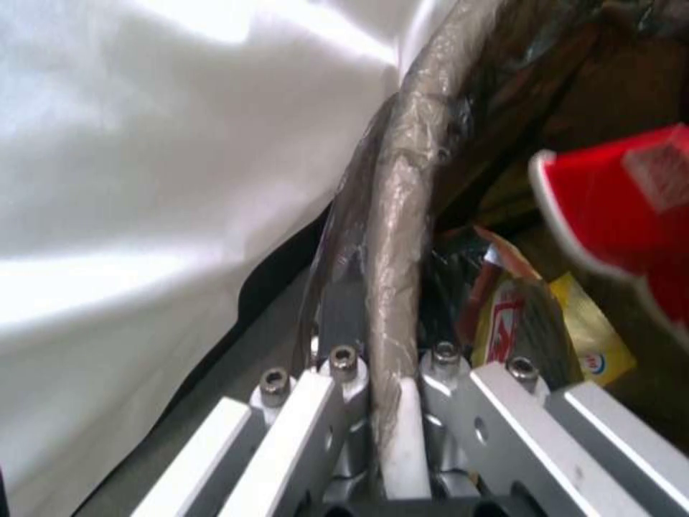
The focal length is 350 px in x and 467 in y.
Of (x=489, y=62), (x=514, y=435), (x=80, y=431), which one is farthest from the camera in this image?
(x=80, y=431)

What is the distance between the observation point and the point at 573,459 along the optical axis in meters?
0.064

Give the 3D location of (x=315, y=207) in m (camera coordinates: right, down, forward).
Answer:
(-0.020, -0.029, 0.252)

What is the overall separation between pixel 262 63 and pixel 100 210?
9.3 centimetres

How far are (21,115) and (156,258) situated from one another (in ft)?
0.216

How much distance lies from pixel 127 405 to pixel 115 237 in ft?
0.308

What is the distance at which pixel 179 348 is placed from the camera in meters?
0.223

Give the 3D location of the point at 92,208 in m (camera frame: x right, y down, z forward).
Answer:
(-0.109, -0.017, 0.149)

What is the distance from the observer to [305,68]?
19.9 centimetres

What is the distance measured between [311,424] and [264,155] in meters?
0.150

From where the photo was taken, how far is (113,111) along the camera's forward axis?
0.146 metres

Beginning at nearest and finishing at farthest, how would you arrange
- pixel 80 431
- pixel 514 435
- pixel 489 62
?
1. pixel 514 435
2. pixel 489 62
3. pixel 80 431

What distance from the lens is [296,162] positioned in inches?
8.73

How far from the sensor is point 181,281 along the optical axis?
0.187 m

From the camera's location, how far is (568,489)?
6.0 centimetres

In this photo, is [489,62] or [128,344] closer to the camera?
[489,62]

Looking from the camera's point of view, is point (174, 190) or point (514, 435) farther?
point (174, 190)

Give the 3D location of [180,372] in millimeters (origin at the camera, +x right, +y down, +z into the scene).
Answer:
(-115, 59, 244)

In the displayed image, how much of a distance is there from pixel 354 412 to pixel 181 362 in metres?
0.180

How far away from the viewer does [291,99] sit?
0.201 metres

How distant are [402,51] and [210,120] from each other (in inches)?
5.55

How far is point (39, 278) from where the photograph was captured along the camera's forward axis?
13.8 cm
